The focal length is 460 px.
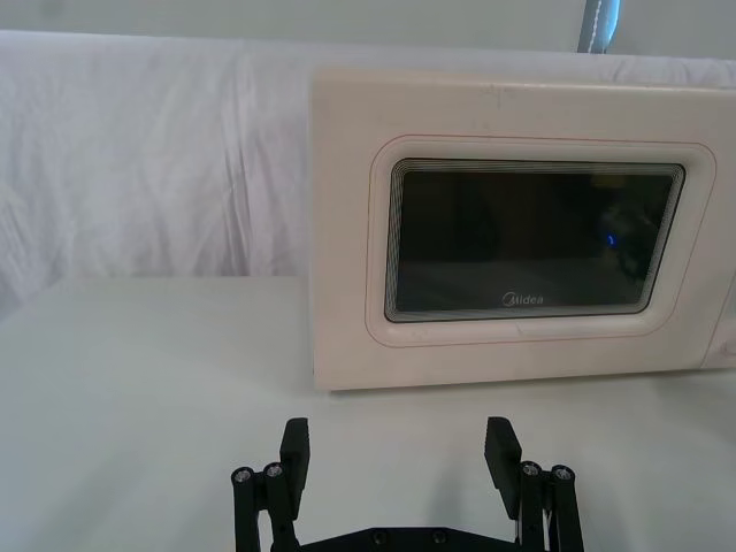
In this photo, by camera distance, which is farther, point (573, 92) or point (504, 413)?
point (504, 413)

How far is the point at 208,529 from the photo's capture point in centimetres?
27.5

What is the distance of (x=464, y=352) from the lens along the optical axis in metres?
0.373

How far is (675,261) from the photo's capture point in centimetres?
37.4

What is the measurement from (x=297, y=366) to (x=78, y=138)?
0.466 meters

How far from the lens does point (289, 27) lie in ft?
2.635

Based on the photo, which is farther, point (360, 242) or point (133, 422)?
point (133, 422)

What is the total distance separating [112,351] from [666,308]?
0.523 m

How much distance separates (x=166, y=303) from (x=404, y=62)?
444 mm

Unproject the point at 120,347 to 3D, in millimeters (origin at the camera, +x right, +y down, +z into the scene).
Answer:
(-257, 73, 464)

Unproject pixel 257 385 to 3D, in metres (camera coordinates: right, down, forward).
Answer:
(-0.103, 0.099, 0.412)

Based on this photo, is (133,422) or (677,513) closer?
(677,513)

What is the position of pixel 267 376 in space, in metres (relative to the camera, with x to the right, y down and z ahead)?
(-0.097, 0.093, 0.425)

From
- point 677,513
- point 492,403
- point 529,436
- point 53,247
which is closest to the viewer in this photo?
point 677,513

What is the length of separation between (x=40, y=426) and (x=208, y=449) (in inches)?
5.51

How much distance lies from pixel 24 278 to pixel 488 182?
706 mm

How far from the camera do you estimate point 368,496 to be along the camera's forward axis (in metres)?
0.297

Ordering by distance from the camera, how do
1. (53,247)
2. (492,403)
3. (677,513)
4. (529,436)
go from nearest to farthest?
1. (677,513)
2. (529,436)
3. (492,403)
4. (53,247)

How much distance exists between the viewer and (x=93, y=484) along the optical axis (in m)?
0.304

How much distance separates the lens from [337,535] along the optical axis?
271mm

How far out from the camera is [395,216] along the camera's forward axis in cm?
32.5

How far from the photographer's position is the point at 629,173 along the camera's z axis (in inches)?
13.35

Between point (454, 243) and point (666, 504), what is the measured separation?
0.222 m
